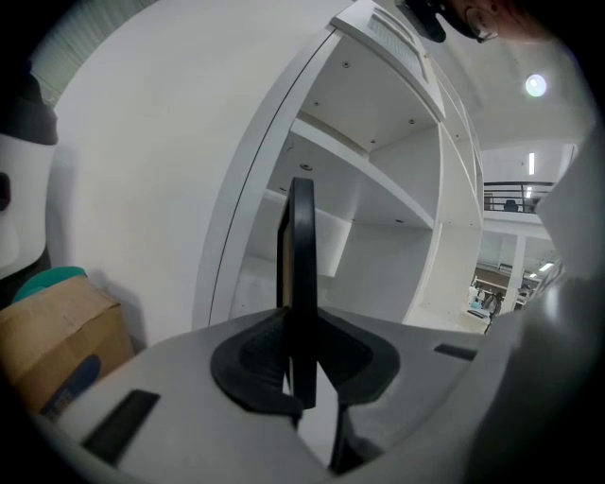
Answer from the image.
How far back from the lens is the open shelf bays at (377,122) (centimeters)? 26.5 cm or so.
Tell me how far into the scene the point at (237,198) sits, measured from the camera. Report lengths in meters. I'd say 0.094 m.
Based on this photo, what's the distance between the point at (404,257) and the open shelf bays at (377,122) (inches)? Roughly 12.7 in.
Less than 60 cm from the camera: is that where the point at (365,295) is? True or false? true
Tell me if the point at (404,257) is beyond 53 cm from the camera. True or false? false
